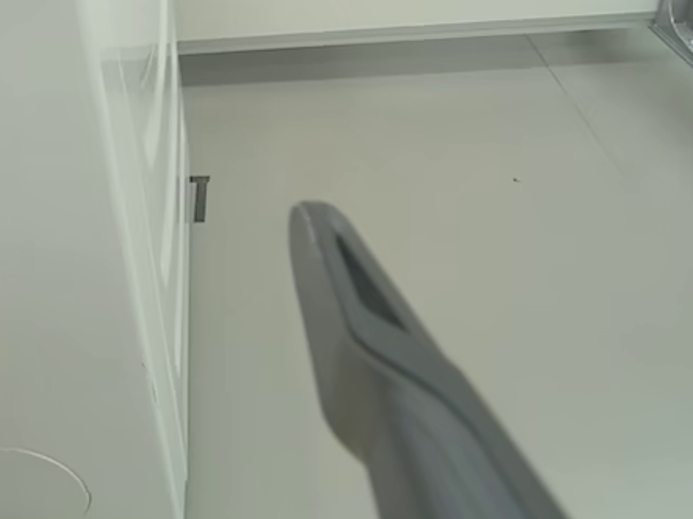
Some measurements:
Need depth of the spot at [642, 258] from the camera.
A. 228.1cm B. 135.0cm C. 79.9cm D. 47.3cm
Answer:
C. 79.9cm
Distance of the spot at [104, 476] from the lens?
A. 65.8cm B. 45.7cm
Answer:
B. 45.7cm
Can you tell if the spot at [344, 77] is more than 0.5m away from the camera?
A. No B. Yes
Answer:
B. Yes
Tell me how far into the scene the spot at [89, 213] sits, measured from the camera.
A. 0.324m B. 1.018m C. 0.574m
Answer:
A. 0.324m
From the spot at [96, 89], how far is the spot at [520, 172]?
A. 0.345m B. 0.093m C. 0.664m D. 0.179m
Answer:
C. 0.664m
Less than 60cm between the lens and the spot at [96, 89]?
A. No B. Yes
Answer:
B. Yes
